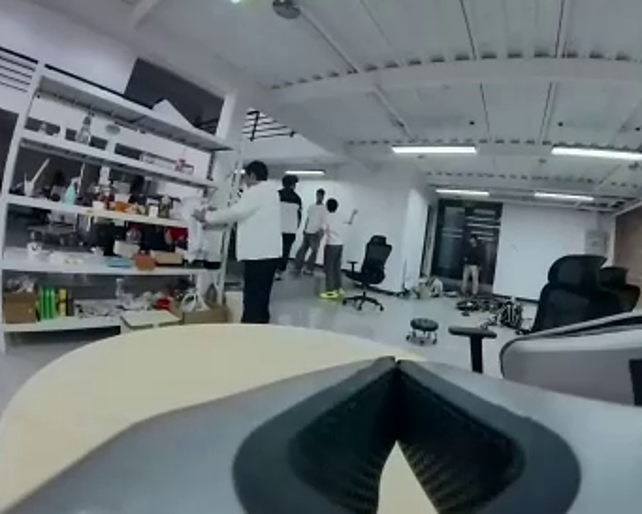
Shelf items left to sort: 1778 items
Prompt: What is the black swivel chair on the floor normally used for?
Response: Sitting on

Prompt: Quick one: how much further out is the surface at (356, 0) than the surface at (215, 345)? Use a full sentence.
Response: Relative to the surface at (215, 345), the surface at (356, 0) is further back by 0.79 metres.

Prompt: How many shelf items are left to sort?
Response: There are 1778 items left to sort.

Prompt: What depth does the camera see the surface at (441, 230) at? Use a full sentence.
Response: The z-distance from the camera to the surface at (441, 230) is 5.50 metres.

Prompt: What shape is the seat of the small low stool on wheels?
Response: Round

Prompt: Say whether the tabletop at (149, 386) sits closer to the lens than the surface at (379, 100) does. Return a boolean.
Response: true

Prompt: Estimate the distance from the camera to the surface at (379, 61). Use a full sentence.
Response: The surface at (379, 61) lies at roughly 2.38 metres from the camera.

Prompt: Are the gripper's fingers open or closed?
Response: Closed, with tips touching

